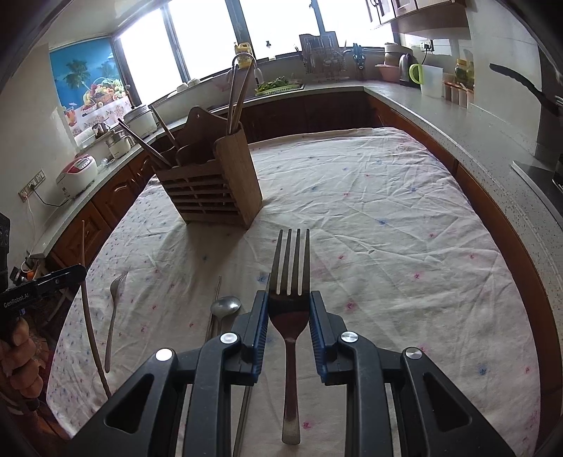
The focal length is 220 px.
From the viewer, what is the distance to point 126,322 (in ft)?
0.781

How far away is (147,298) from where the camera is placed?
0.263m

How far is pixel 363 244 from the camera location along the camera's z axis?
25.4cm

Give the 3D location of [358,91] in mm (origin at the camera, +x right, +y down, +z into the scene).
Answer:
(399, -831, 947)

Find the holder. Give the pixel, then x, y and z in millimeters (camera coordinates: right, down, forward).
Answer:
(215, 190), at (-98, -70, 282)

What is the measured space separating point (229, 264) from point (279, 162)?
279 millimetres

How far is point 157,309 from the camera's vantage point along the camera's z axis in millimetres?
247

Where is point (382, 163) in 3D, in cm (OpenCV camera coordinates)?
(18.8, -15.1, 37.4)

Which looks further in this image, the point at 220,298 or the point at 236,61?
the point at 236,61

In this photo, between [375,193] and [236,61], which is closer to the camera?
[375,193]

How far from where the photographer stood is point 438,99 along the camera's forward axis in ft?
2.012

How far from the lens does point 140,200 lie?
0.524 metres

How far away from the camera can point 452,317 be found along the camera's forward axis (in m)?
0.160

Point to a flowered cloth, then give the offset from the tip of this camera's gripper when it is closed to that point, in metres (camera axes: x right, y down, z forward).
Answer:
[369, 218], offset (0.114, -0.068, 0.154)

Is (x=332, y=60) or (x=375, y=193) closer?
(x=375, y=193)

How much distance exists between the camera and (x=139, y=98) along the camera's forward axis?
61.84 inches

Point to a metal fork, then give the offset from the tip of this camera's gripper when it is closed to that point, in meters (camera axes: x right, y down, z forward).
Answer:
[289, 306], offset (0.001, -0.003, -0.019)

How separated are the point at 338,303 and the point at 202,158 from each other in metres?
0.269

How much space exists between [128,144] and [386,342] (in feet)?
5.926

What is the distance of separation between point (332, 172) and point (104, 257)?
1.741 ft
